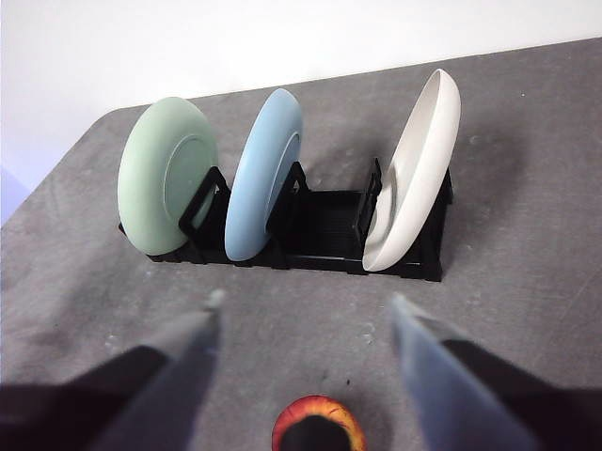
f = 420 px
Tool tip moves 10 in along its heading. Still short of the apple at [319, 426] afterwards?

no

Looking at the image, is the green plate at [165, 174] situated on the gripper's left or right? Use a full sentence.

In the photo, the green plate at [165, 174] is found to the left of the gripper.

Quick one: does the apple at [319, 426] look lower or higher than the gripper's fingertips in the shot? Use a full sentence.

The apple at [319, 426] is lower in the shot.

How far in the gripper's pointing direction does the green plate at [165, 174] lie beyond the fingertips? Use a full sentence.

The gripper's remaining advance to be level with the green plate at [165, 174] is 36.1 cm.

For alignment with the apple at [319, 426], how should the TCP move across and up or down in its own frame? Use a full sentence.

Aligning the claw with the apple at [319, 426] in gripper coordinates takes 0.9 cm right and 18.8 cm down.

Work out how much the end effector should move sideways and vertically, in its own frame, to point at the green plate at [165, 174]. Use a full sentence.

Aligning the claw with the green plate at [165, 174] in the gripper's frame takes 16.4 cm left and 5.0 cm down.

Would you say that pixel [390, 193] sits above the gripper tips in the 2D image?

Yes.

